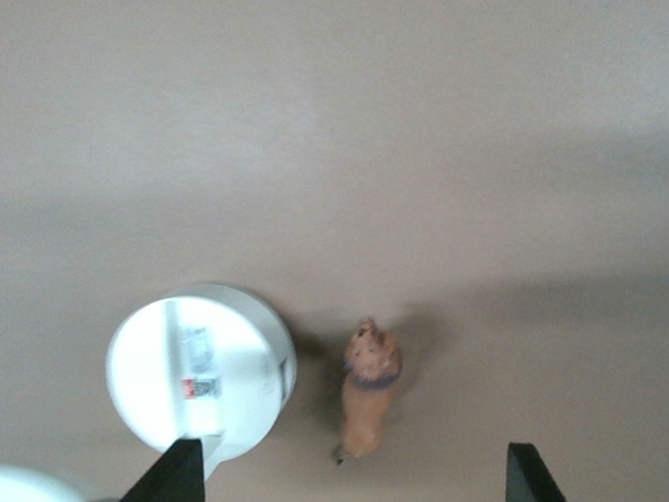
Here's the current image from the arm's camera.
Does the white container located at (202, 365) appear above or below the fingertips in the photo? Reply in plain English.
In the photo, the white container located at (202, 365) is above the fingertips.
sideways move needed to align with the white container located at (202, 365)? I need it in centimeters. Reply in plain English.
The sideways correction needed to align the end effector with the white container located at (202, 365) is 11.4 cm left.
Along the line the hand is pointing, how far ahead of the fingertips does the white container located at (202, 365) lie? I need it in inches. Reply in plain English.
Only counting the approach direction, the white container located at (202, 365) is forward of the fingertip plane by 7.0 in.
